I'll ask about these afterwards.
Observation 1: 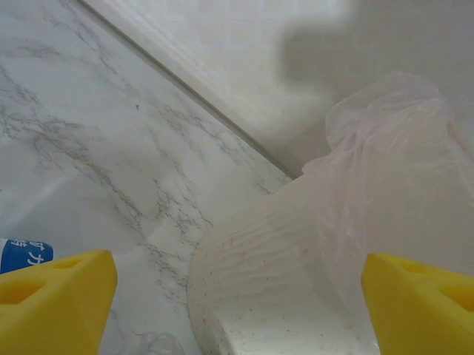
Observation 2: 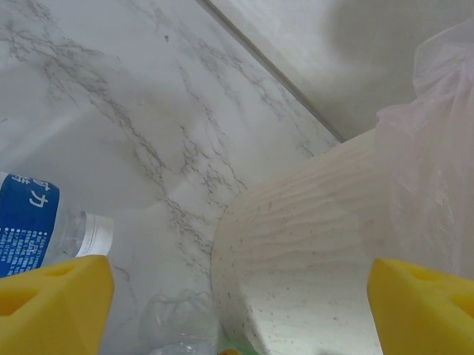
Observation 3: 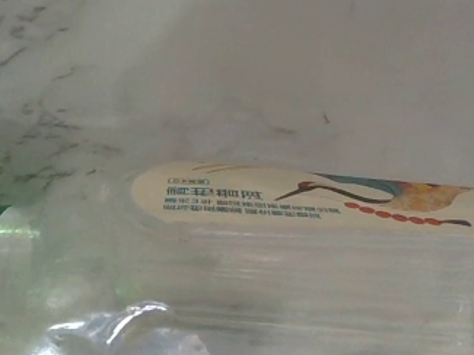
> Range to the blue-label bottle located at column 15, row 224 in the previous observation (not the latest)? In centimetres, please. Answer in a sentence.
Measured from the camera, the blue-label bottle located at column 15, row 224 in the previous observation (not the latest) is 18.3 cm away.
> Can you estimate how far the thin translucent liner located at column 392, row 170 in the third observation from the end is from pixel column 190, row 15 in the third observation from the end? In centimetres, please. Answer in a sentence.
Measured point to point, pixel column 190, row 15 in the third observation from the end and the thin translucent liner located at column 392, row 170 in the third observation from the end are 37.6 cm apart.
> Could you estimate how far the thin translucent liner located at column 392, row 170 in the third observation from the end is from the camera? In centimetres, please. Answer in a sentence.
Relative to the camera, the thin translucent liner located at column 392, row 170 in the third observation from the end sits at a depth of 19.0 cm.
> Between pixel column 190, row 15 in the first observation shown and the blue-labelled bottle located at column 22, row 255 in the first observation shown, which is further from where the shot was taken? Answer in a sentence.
Between the blue-labelled bottle located at column 22, row 255 in the first observation shown and pixel column 190, row 15 in the first observation shown, the greater distance from the camera belongs to pixel column 190, row 15 in the first observation shown.
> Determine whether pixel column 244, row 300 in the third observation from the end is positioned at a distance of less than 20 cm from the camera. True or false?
false
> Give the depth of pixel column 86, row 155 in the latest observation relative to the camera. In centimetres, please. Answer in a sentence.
From where the picture was taken, pixel column 86, row 155 in the latest observation is about 13.8 cm away.
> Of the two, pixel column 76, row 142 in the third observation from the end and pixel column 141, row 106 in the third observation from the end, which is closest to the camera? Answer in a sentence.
Comparing pixel column 76, row 142 in the third observation from the end with pixel column 141, row 106 in the third observation from the end, the nearer to the camera is pixel column 76, row 142 in the third observation from the end.
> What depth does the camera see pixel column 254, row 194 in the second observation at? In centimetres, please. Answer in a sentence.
By my estimate, pixel column 254, row 194 in the second observation is 34.1 cm from the camera.
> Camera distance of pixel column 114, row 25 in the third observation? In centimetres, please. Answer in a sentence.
The depth of pixel column 114, row 25 in the third observation is 12.7 cm.
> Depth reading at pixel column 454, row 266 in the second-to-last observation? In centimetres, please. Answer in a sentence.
The depth of pixel column 454, row 266 in the second-to-last observation is 15.0 cm.
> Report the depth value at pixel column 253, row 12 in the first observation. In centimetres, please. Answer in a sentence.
The photo places pixel column 253, row 12 in the first observation at a depth of 41.1 cm.
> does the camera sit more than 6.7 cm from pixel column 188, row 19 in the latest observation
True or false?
true
